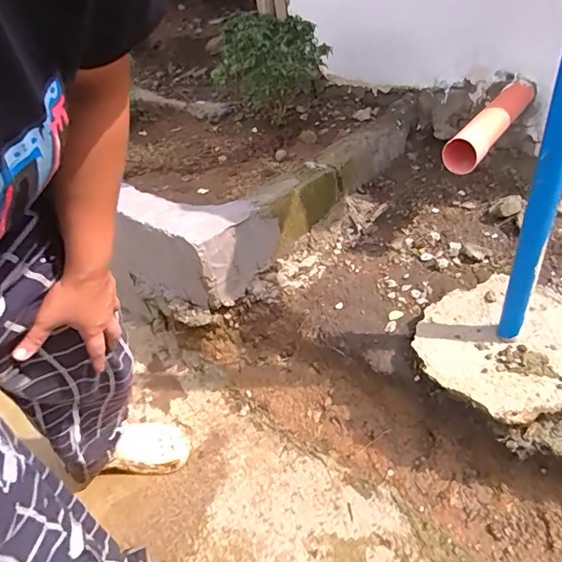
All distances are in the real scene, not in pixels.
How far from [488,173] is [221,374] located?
1.013m

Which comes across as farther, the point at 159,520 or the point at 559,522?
the point at 159,520

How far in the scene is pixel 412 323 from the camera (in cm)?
103.6

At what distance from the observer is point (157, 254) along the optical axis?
1.192 meters

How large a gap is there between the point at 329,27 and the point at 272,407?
1.302 metres

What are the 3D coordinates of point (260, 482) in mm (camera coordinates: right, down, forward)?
(-36, 424, 1014)

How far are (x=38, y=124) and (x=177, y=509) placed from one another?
0.913 metres

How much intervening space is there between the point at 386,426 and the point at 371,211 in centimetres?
65.1

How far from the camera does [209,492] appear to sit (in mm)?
1018

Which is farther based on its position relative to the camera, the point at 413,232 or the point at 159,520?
the point at 413,232

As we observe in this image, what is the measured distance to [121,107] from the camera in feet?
1.512

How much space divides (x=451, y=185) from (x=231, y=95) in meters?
0.880

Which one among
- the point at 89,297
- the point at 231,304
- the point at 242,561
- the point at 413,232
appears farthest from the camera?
the point at 413,232

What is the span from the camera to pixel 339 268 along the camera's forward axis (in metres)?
1.246

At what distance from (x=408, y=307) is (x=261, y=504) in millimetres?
532

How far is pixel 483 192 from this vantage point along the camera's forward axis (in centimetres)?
133.4

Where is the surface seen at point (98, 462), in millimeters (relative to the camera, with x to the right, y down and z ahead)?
(-352, 357, 990)

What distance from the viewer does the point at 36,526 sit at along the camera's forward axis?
0.615 metres

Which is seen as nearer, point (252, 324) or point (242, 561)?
point (242, 561)

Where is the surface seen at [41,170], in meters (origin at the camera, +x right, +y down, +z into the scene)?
(-0.145, -0.069, 0.305)

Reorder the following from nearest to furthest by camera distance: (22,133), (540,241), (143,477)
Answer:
(22,133) → (540,241) → (143,477)

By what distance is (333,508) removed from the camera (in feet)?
3.087

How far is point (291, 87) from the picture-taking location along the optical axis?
1.366 meters
